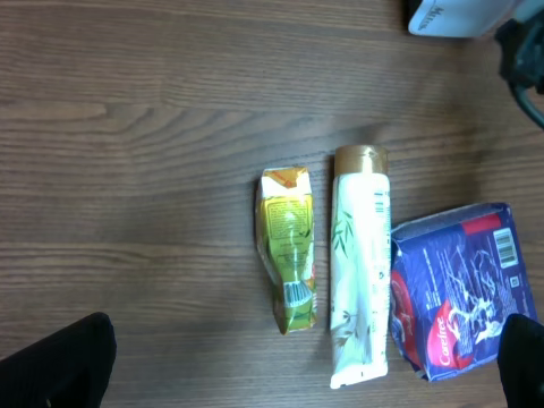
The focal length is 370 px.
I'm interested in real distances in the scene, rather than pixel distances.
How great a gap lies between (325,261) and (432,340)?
11.4 centimetres

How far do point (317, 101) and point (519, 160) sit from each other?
22.6 cm

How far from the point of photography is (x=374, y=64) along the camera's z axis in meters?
0.362

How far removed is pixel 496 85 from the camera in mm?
373

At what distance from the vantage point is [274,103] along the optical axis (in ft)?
1.153

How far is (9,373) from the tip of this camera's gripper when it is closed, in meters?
0.059

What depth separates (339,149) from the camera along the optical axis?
326 mm

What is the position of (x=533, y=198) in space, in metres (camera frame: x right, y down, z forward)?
(0.279, -0.005, 0.370)

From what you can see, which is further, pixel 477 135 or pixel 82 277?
pixel 477 135

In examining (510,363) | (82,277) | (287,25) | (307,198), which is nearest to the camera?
(510,363)

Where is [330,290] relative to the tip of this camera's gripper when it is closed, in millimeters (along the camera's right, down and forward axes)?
(49, 48, 252)

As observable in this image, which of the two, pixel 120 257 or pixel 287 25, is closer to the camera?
pixel 120 257

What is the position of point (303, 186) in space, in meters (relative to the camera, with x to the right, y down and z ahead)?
(0.025, -0.014, 0.292)

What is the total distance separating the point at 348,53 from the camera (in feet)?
1.183

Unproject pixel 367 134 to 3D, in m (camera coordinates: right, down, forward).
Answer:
(0.095, -0.069, 0.358)

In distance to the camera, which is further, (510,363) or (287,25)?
(287,25)

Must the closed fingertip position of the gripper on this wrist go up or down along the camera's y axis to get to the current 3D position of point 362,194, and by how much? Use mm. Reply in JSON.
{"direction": "up", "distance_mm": 42}

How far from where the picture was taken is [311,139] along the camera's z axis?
13.88 inches

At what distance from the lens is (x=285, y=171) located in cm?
29.6

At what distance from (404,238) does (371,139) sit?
10.7 centimetres

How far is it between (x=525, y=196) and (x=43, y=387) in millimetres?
432

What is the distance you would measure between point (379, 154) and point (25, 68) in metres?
0.317

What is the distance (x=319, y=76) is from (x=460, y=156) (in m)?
0.167

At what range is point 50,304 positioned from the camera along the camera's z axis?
32.6cm

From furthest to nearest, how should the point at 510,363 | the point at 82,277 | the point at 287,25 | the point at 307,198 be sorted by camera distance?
the point at 287,25
the point at 82,277
the point at 307,198
the point at 510,363

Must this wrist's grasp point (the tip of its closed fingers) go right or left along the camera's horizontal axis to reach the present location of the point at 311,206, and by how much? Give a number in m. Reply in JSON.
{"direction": "right", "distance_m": 0.026}

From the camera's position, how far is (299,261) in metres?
0.286
